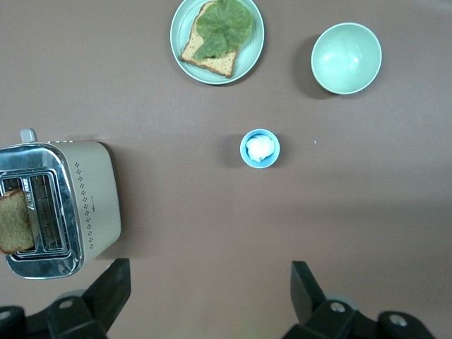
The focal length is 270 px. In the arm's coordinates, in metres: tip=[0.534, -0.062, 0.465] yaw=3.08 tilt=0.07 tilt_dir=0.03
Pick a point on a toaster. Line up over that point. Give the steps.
Toaster: pixel (63, 207)
Going straight down, the gripper lands at: (238, 179)
Error right in the image ≈ -0.306 m
Error up in the image ≈ -0.026 m
Image right, in the arm's axes = (cos(yaw), sin(yaw)) = (cos(3.08), sin(3.08)) = (-0.998, 0.062)
Image up, in the arm's axes = (-sin(yaw), cos(yaw)) = (-0.062, -0.998)
Move = error right × image right + error up × image up = -0.306 × (-0.998, 0.062) + (-0.026) × (-0.062, -0.998) = (0.307, 0.007) m
Target = tip + move = (0.534, -0.062) + (0.307, 0.007) = (0.841, -0.055) m
Length of the move = √(0.307² + 0.007²) = 0.307 m
Lined up already (within 0.02 m)? 0.307 ≥ 0.02, so no
